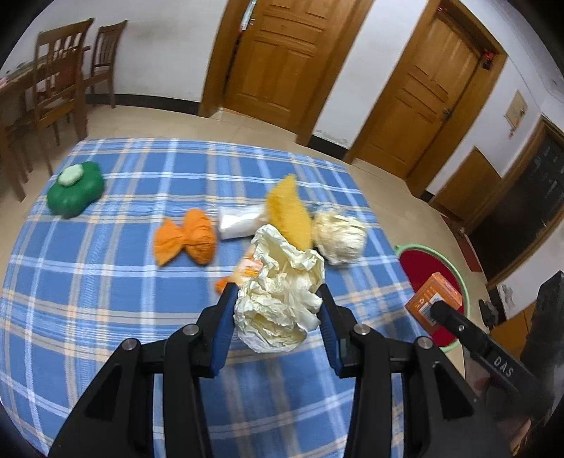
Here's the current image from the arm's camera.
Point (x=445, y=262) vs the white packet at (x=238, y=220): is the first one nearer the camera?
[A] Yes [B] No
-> [B] No
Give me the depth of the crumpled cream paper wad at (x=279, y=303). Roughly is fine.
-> 4 inches
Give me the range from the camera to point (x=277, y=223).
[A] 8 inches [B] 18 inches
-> [A] 8 inches
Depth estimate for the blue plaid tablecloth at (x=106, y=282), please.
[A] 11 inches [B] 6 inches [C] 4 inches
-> [B] 6 inches
